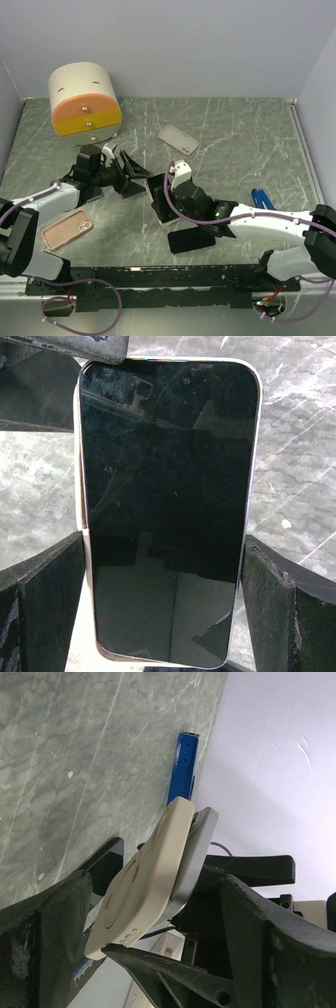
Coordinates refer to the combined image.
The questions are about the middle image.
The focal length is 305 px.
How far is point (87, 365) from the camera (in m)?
0.111
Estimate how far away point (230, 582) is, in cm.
13.4
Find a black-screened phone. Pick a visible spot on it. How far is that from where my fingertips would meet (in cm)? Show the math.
Where the fingertips would meet: pixel (165, 540), depth ≈ 14.9 cm
Black-screened phone: pixel (169, 505), depth ≈ 12.4 cm
Ahead = object depth - fingertip depth = 12.4 - 14.9 = -2.5 cm
Right of the fingertips ≈ 0.2 cm
Down from the fingertips ≈ -1.8 cm
Total distance = √(ahead² + right² + down²) = √((-2.5)² + 0.2² + (-1.8)²) = 3.1 cm
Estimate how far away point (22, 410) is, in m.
0.155
